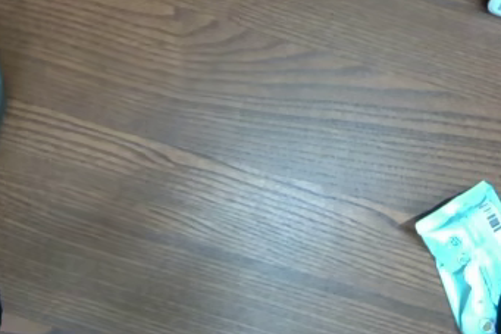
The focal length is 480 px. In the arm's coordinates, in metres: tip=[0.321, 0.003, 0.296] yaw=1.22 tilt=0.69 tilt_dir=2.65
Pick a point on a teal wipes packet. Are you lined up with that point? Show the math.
Teal wipes packet: pixel (466, 230)
Spot straight below the gripper: (197, 252)
Gap right in the image ≈ 0.227 m
Gap up in the image ≈ 0.019 m
Image right, in the arm's axes = (cos(yaw), sin(yaw)) = (cos(1.22), sin(1.22)) = (0.344, 0.939)
Image up, in the arm's axes = (-sin(yaw), cos(yaw)) = (-0.939, 0.344)
Move = gap right × image right + gap up × image up = 0.227 × (0.344, 0.939) + 0.019 × (-0.939, 0.344) = (0.060, 0.220) m
New position = tip + move = (0.321, 0.003) + (0.060, 0.220) = (0.381, 0.223) m
Length of the move = √(0.060² + 0.220²) = 0.228 m
Lined up (within 0.02 m)? 0.228 ≥ 0.02, so no
